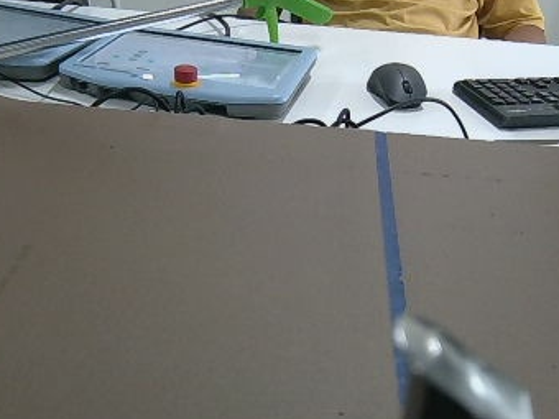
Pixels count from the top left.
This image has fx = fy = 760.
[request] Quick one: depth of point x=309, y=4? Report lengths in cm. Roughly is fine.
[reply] That's 115 cm.
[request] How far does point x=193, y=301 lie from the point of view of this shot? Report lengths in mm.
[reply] Estimated at 432 mm.
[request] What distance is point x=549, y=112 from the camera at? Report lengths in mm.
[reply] 970 mm or so.
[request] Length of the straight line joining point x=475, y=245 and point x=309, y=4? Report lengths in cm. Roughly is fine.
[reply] They're about 73 cm apart.
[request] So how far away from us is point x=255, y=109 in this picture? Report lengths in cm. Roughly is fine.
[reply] That's 92 cm.
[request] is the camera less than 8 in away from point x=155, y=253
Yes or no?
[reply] No
